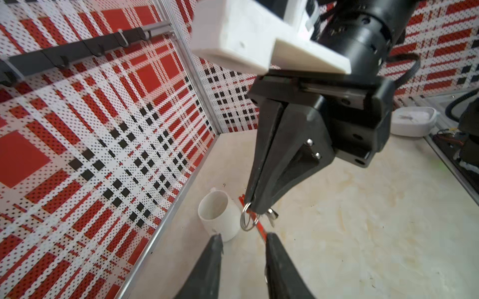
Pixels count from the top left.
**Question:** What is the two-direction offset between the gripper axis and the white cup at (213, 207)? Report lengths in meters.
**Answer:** left by 0.072, then down by 0.238

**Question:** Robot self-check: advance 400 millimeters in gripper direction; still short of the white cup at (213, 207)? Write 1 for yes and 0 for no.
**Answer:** 0

